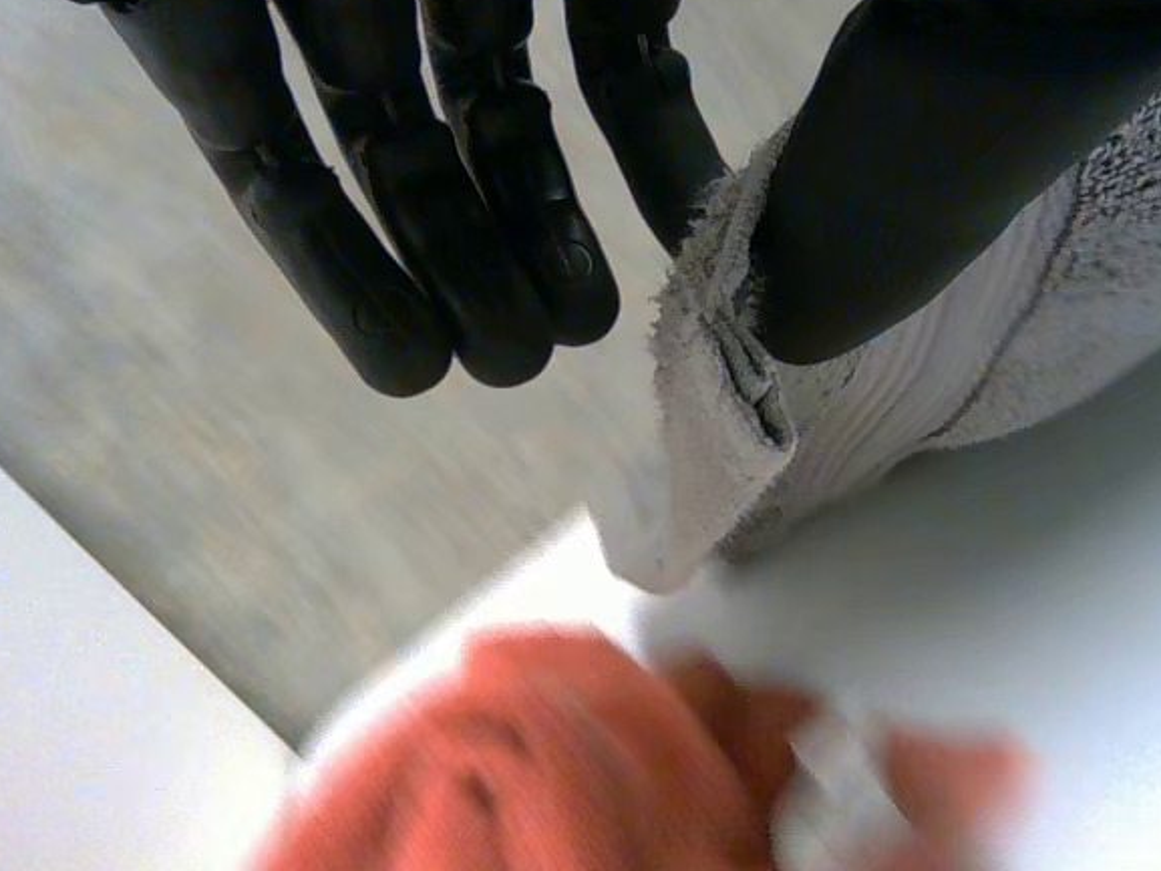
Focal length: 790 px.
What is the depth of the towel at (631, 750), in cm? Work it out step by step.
Actual size ≈ 19.1 cm
Endpoints: (347, 750), (1015, 750)
Size in the image = 1015 - 347 = 668 px
Distance = focal length * actual size / size in the image = 790 * 19.1 / 668 = 22.6 cm
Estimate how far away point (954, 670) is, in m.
0.262
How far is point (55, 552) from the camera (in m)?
0.498
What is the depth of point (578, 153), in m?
0.558
